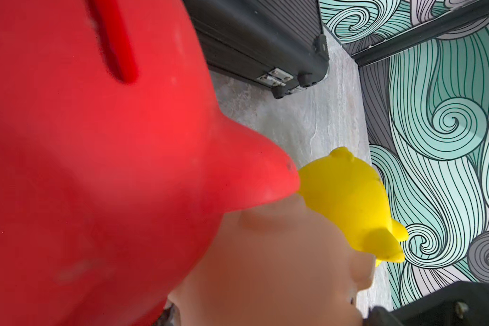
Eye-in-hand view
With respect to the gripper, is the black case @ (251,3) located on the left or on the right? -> Left, I think.
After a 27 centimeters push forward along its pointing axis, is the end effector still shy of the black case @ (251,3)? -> no
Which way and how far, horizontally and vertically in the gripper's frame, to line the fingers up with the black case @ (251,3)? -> You'd move 1.3 centimeters left and 11.4 centimeters up.
